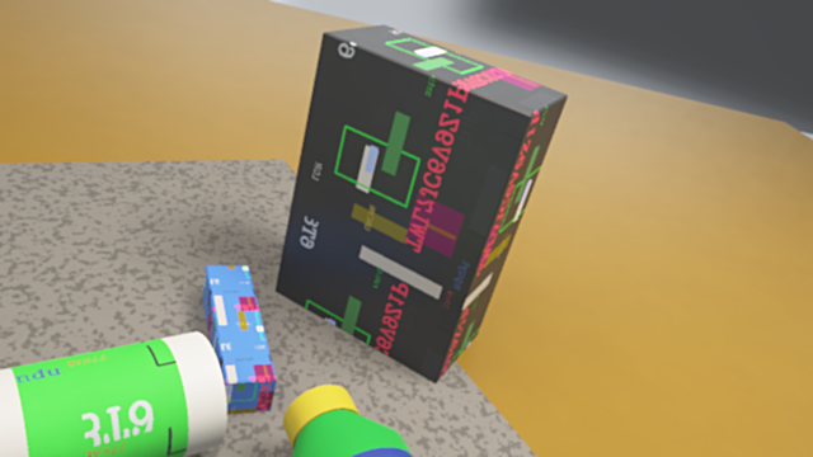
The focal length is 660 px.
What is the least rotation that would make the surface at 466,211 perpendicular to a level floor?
0 deg
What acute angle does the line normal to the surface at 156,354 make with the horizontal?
87 deg
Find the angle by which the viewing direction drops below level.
28 deg
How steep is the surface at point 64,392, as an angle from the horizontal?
17 deg
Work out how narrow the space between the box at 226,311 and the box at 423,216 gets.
19 millimetres
